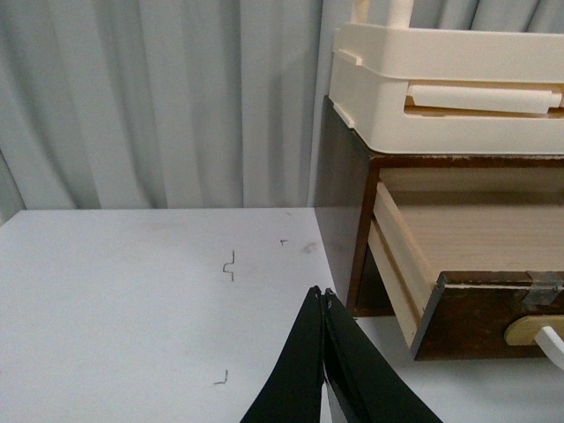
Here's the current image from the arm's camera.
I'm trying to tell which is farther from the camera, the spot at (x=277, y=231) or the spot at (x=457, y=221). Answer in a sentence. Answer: When the spot at (x=277, y=231) and the spot at (x=457, y=221) are compared by camera distance, the farther is the spot at (x=277, y=231).
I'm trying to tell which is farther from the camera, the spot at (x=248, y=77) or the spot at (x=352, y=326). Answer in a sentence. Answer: When the spot at (x=248, y=77) and the spot at (x=352, y=326) are compared by camera distance, the farther is the spot at (x=248, y=77).
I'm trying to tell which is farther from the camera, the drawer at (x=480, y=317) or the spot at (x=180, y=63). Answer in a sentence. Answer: When the drawer at (x=480, y=317) and the spot at (x=180, y=63) are compared by camera distance, the farther is the spot at (x=180, y=63).
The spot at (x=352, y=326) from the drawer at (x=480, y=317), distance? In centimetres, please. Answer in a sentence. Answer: The real-world distance between the spot at (x=352, y=326) and the drawer at (x=480, y=317) is approximately 18.2 cm.
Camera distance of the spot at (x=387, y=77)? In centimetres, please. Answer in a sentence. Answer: The spot at (x=387, y=77) has a depth from the camera of 30.8 cm.
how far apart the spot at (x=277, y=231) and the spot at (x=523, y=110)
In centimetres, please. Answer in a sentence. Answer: A straight line from the spot at (x=277, y=231) to the spot at (x=523, y=110) would be 39.3 cm long.
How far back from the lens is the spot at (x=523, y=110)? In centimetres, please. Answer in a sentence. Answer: From the viewpoint of this photo, the spot at (x=523, y=110) is 31.8 cm away.
